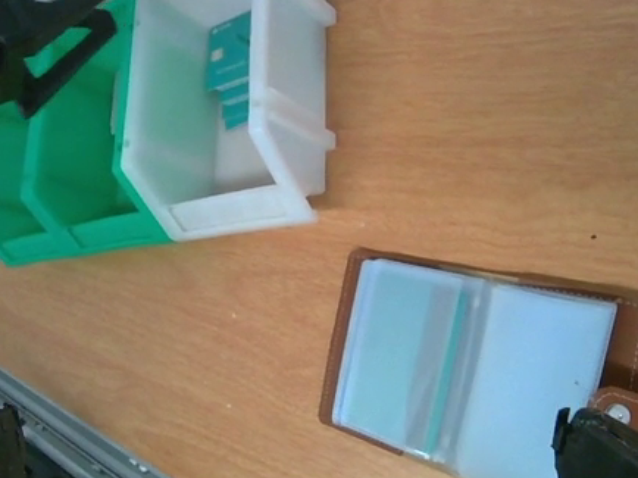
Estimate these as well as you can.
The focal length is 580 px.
**For alignment with the white bin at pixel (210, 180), what lateral step should the arm take?**
left by 5.8 cm

**Please report the distance between the lens and the white bin.**
43.3 cm

